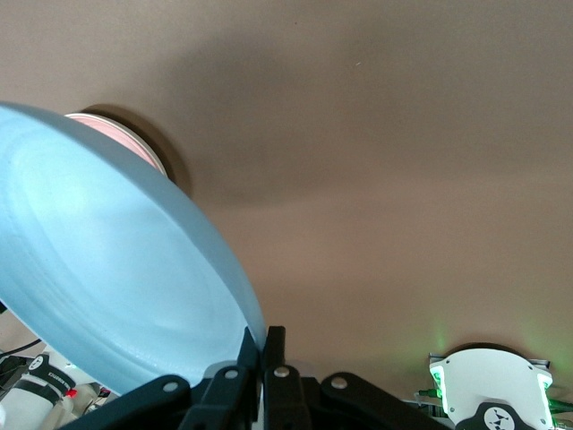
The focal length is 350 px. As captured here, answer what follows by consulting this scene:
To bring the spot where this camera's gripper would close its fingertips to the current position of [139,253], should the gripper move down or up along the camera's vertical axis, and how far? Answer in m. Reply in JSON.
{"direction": "up", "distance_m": 0.043}

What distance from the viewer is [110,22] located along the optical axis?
0.395 m

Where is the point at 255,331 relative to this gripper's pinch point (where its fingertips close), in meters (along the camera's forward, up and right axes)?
(-0.022, 0.012, -0.003)

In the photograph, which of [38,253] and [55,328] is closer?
[38,253]

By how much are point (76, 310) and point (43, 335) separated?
2.5 centimetres

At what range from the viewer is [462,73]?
333mm

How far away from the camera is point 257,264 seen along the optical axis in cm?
59.4

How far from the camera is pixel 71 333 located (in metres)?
0.209

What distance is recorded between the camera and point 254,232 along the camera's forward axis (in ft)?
1.794

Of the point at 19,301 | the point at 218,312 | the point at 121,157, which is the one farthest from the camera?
the point at 19,301

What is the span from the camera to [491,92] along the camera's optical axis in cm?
33.7

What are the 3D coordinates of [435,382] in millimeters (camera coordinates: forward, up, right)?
(641, -309, 274)

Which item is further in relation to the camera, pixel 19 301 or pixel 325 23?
pixel 325 23

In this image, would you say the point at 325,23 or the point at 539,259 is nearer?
the point at 325,23

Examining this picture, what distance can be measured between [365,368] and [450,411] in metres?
0.184

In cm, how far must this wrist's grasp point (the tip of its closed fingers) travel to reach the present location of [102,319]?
10.8

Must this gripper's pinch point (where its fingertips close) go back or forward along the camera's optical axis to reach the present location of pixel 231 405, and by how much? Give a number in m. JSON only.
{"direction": "back", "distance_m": 0.067}

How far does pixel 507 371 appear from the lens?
549 millimetres

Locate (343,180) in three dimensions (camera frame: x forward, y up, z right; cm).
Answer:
(44.5, 4.6, 7.0)

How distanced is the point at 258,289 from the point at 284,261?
0.102 m

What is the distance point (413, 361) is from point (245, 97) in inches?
22.11

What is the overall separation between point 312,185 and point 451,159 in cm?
17.0

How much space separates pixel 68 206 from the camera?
0.156m

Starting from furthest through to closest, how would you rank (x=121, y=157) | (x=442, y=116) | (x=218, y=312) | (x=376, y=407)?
1. (x=442, y=116)
2. (x=218, y=312)
3. (x=121, y=157)
4. (x=376, y=407)

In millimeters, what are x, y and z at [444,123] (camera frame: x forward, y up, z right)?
(367, 99, 166)

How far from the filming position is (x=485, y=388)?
1.764 feet

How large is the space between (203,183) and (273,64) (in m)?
0.209
